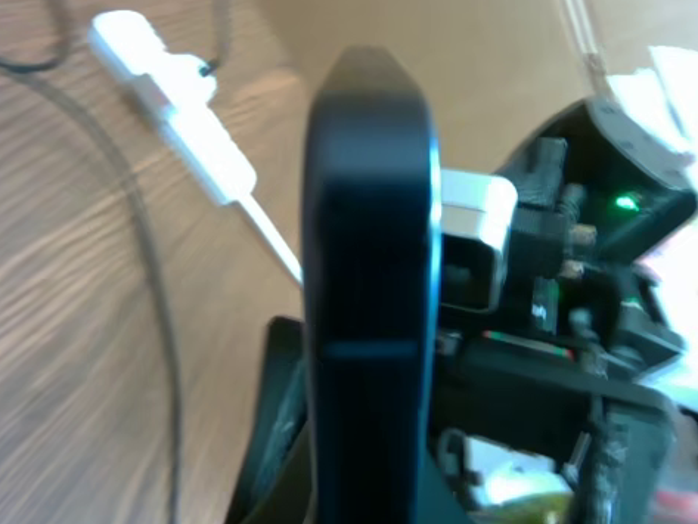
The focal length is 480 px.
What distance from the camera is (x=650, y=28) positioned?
0.699 metres

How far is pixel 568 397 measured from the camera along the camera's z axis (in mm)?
157

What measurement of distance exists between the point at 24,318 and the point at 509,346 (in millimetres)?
313

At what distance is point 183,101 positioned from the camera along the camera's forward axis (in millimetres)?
460

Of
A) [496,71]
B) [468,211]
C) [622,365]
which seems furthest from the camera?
[496,71]

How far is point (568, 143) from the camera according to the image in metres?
0.199

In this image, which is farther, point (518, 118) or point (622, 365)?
point (518, 118)

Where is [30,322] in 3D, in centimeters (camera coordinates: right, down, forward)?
(-21.1, 4.0, 32.6)

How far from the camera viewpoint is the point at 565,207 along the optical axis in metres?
0.199

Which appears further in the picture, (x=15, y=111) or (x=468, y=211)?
(x=15, y=111)

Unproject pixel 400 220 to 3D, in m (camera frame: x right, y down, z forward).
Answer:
(0.005, -0.004, 0.046)

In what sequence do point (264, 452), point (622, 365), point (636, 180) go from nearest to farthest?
point (264, 452), point (636, 180), point (622, 365)

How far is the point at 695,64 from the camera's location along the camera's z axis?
713 millimetres

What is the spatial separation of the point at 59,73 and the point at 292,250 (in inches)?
12.42

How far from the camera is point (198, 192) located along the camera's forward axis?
1.680 feet

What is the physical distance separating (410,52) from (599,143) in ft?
2.203

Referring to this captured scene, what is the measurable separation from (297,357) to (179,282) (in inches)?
11.96

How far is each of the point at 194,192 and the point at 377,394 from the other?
19.35 inches

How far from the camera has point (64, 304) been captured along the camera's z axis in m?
0.349

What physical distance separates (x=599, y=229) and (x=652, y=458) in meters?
0.107

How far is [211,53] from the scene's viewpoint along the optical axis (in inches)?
24.66

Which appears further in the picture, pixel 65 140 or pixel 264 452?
pixel 65 140

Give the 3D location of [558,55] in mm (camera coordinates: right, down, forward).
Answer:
(334, -330, 745)
